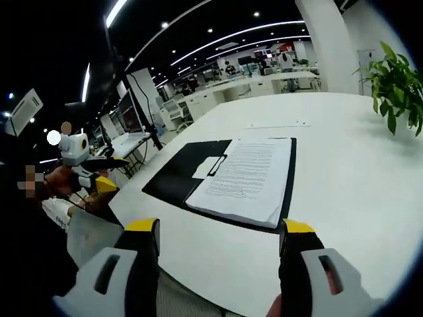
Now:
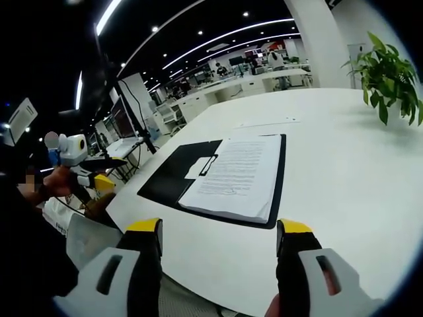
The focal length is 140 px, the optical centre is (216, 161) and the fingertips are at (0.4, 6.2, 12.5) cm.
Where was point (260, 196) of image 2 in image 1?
[271, 200]
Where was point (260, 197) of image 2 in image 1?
[270, 201]
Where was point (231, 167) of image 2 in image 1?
[241, 169]
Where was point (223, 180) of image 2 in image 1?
[233, 182]
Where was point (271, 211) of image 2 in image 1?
[280, 216]
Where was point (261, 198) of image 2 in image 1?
[271, 202]
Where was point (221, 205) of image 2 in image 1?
[230, 208]
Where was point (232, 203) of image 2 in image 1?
[242, 205]
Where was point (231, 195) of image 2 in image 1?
[241, 198]
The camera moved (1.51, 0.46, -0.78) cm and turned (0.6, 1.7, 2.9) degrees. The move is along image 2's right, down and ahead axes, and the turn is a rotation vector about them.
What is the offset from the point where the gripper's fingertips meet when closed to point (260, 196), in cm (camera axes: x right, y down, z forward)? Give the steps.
In image 1: (271, 200)
Lens distortion: small
Corrected for the turn = (271, 200) rotated by (-0.6, -1.7, -2.9) degrees = (268, 198)
Shift in x = 268 - 260 = 8 px, too small to triangulate
Estimated depth: about 26.2 cm
Right of the camera: about 8.7 cm
Down from the camera: about 6.8 cm
Offset = (right, down, depth) - fingertips = (8.7, 6.8, 26.2) - (0.4, 6.2, 12.5) = (8.3, 0.6, 13.7) cm
Between the fingers? no
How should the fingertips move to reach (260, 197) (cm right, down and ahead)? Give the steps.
In image 1: (270, 201)
Lens distortion: small
Corrected for the turn = (270, 201) rotated by (-0.6, -1.7, -2.9) degrees = (267, 199)
Shift in x = 267 - 260 = 7 px, too small to triangulate
Estimated depth: about 26.0 cm
Right of the camera: about 8.5 cm
Down from the camera: about 7.0 cm
Offset = (right, down, depth) - fingertips = (8.5, 7.0, 26.0) - (0.4, 6.2, 12.5) = (8.1, 0.8, 13.5) cm
Between the fingers? no
